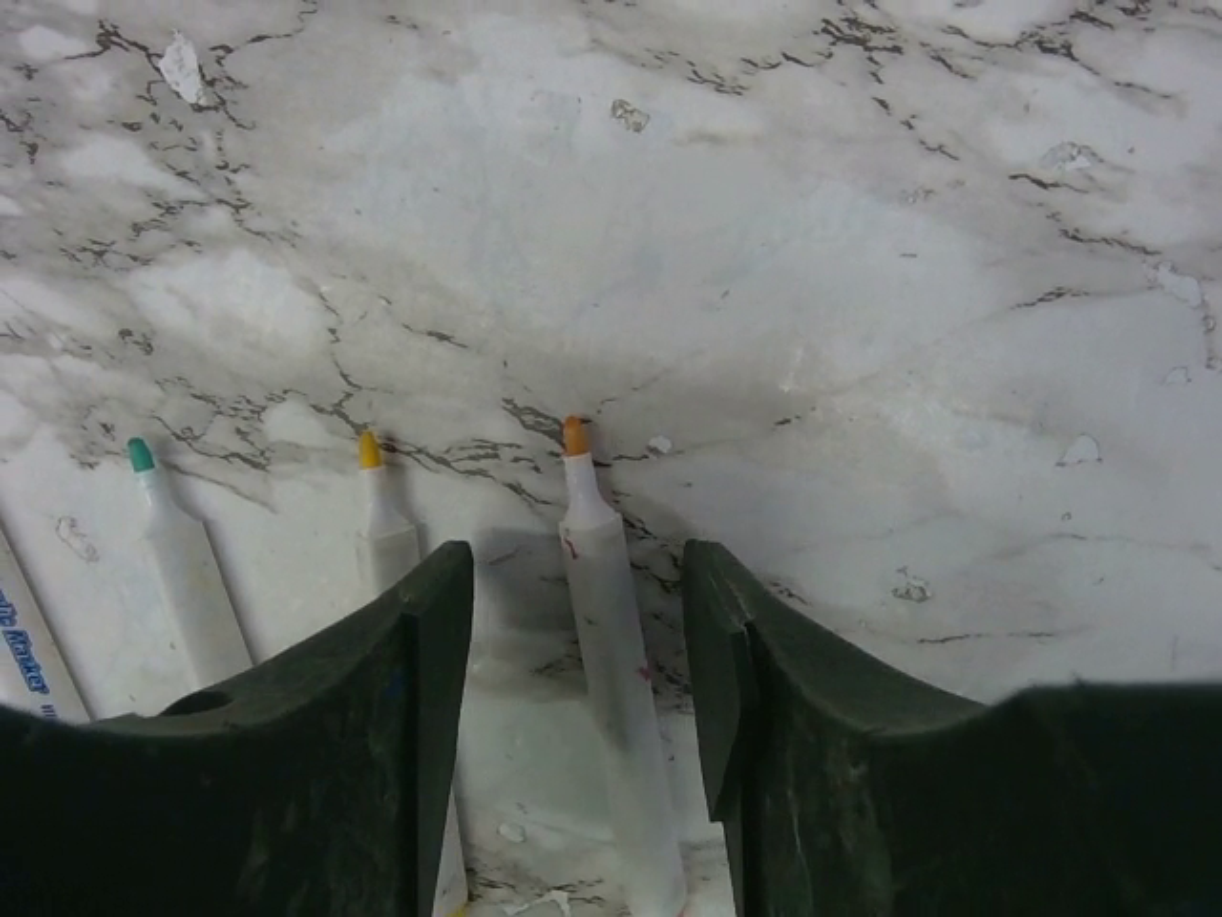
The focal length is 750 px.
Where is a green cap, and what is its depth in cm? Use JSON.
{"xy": [138, 449], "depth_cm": 15.6}
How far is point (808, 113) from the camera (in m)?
0.138
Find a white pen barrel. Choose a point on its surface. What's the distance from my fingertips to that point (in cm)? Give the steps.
Where the fingertips would meet: at (579, 554), depth ≈ 14.9 cm
White pen barrel: at (596, 553), depth ≈ 15.2 cm
Ahead = object depth − fingertip depth = 15.2 − 14.9 = 0.3 cm
Right of the fingertips ≈ 0.3 cm
Down from the fingertips ≈ 0.0 cm
Straight-line distance = √(ahead² + right² + down²) = √(0.3² + 0.3² + 0.0²) = 0.4 cm
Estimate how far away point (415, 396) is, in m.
0.154
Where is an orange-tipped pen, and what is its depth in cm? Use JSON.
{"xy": [575, 428], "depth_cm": 15.0}
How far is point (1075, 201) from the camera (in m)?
0.135
